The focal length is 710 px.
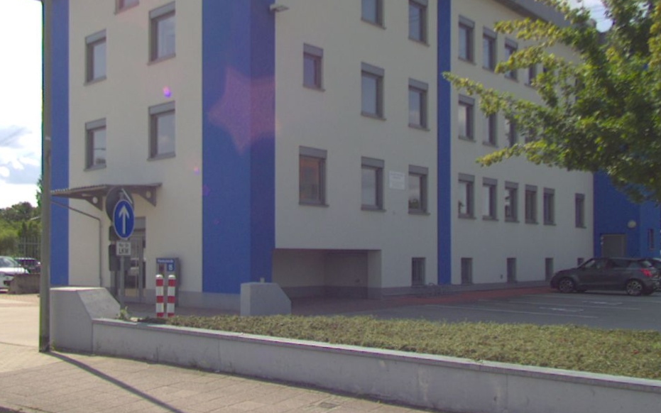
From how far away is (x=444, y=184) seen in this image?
27.7 metres

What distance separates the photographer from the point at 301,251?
2504 centimetres

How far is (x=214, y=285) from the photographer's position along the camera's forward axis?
20.0 metres

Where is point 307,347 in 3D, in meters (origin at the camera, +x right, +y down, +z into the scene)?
(-0.26, 1.47, 7.60)

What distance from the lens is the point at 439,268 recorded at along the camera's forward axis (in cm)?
2712

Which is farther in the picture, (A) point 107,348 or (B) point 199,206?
(B) point 199,206

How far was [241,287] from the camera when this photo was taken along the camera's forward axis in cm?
1933

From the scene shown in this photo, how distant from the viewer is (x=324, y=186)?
26.4m

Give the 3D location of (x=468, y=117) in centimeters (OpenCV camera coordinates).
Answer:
(541, -346, 2990)

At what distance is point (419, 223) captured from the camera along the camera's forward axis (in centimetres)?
2610

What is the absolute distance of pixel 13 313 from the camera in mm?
17261

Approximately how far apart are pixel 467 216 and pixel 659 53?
22.2 metres

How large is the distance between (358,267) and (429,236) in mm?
3171

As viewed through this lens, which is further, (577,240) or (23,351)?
(577,240)

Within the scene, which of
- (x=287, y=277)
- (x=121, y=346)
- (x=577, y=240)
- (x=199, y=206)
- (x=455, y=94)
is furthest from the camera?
(x=577, y=240)

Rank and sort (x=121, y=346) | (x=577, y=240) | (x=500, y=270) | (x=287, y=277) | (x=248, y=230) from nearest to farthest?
(x=121, y=346), (x=248, y=230), (x=287, y=277), (x=500, y=270), (x=577, y=240)

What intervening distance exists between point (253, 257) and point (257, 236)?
0.58m

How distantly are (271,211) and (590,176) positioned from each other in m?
24.9

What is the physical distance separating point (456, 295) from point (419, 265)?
1.72 metres

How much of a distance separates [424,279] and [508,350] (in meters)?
19.8

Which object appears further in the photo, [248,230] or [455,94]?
[455,94]

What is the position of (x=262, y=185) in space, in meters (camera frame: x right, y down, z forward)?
(-1.92, -0.56, 19.65)

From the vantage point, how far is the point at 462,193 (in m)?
29.7
